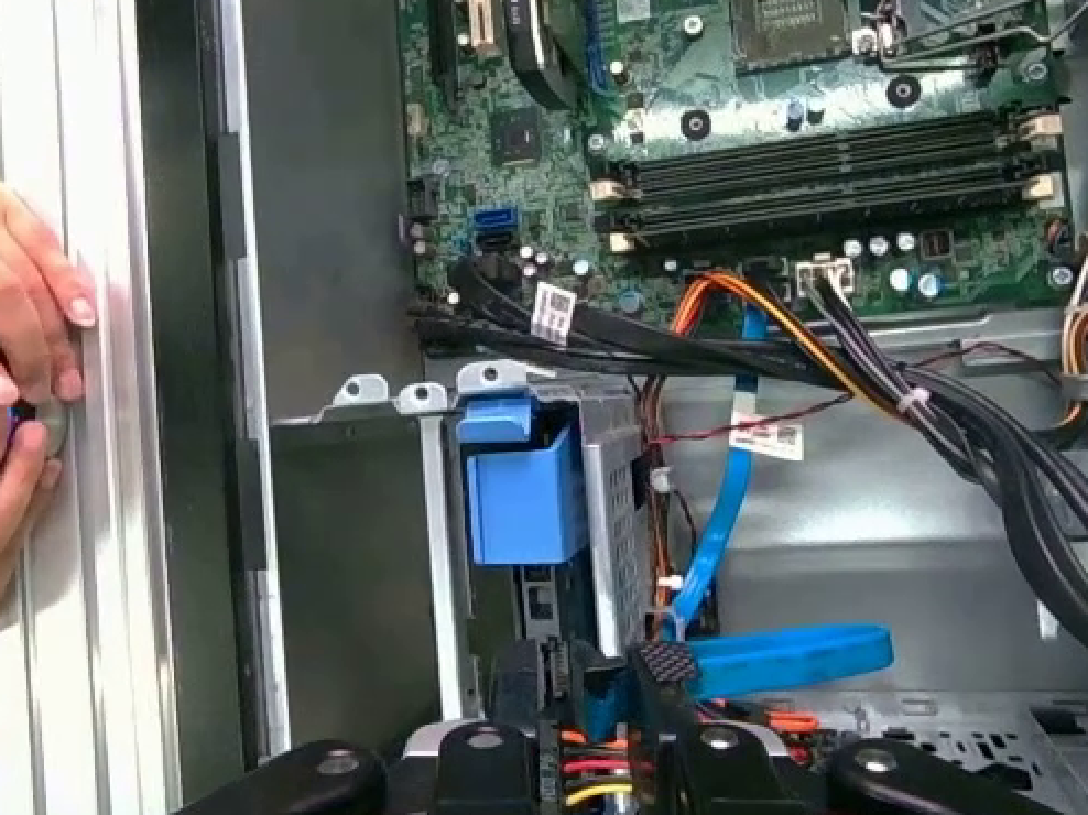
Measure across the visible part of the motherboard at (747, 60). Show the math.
Real size: about 24.6 cm
Opposite edges: (403, 67), (1053, 55)
Size in pixels = sqrt((1053 - 403)^2 + (67 - 55)^2) = 650 px
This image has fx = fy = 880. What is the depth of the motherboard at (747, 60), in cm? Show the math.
Distance from the camera = focal length * real size / size in pixels = 880 * 24.6 / 650 = 33.3 cm
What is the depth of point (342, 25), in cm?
30.6
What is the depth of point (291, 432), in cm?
22.7
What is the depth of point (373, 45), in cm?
33.8
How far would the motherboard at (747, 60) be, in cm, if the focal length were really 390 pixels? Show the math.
Distance from the camera = focal length * real size / size in pixels = 390 * 24.6 / 650 = 14.8 cm
